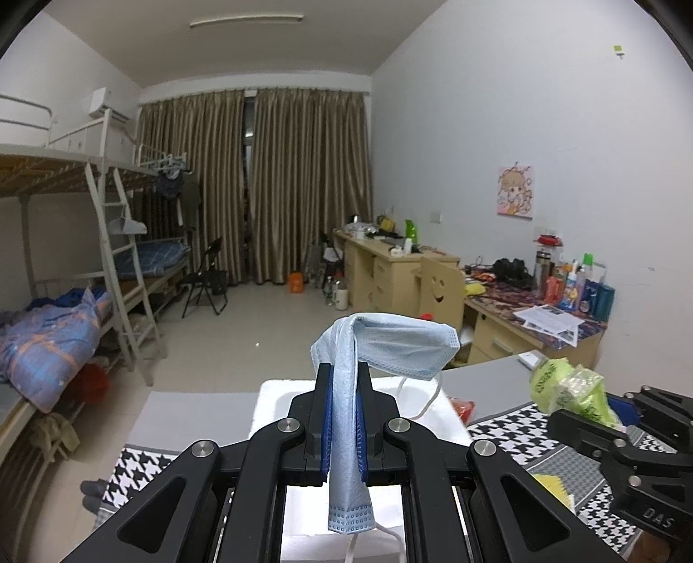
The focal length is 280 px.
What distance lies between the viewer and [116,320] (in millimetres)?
1415

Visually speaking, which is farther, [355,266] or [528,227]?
[355,266]

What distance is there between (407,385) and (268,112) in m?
3.928

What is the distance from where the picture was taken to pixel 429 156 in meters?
2.284

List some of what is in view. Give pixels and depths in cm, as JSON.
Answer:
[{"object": "white foam box", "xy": [272, 404], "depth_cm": 22.4}, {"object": "light blue face mask", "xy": [399, 345], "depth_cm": 14.3}, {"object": "pack", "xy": [567, 386], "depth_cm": 10.7}]

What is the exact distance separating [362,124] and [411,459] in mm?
4158

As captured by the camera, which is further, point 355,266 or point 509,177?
point 355,266

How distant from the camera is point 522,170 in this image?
129.6 centimetres

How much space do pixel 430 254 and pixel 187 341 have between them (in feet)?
6.985

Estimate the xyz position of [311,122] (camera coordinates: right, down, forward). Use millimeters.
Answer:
(-471, -2182, 3356)

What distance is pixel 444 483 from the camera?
0.053 m

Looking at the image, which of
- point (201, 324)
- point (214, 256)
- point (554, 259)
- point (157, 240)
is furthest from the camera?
point (157, 240)

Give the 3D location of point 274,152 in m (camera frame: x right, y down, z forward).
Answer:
(-0.937, -1.718, 3.345)

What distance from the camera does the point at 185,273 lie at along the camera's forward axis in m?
3.252

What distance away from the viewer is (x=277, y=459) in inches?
2.47

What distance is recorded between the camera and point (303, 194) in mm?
3600

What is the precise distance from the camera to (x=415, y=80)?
7.423 ft

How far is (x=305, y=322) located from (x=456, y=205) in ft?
5.520
